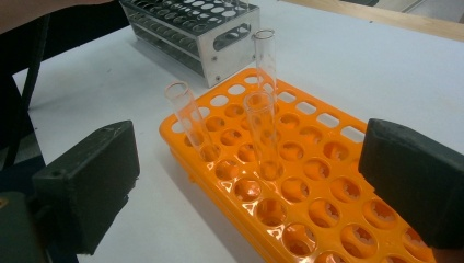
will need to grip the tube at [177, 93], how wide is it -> 13 mm.
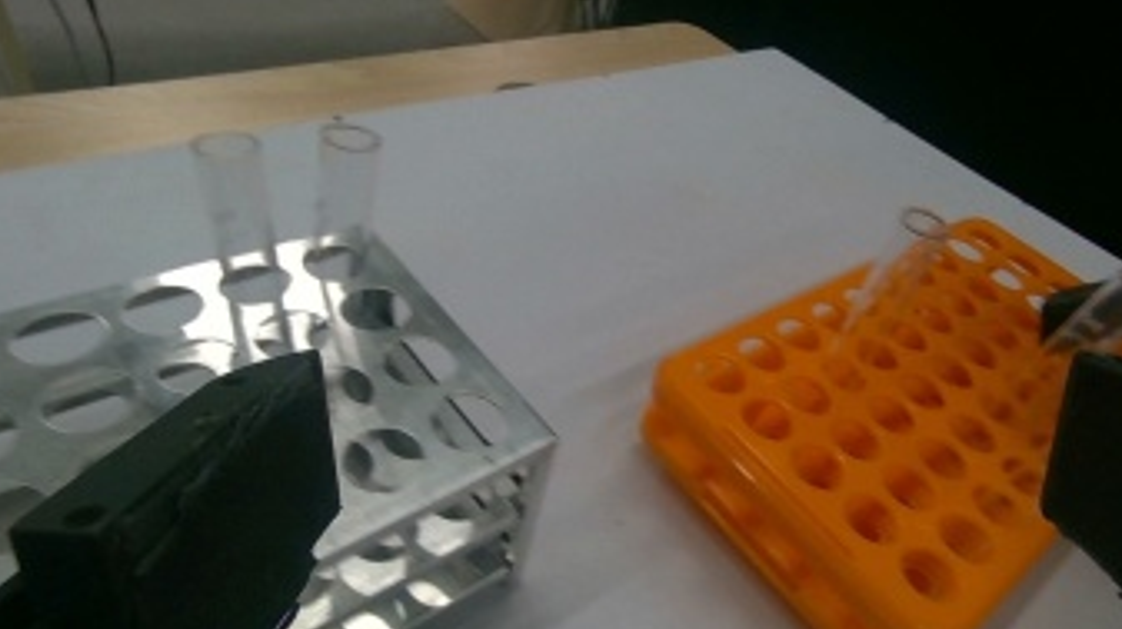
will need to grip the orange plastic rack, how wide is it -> 122 mm.
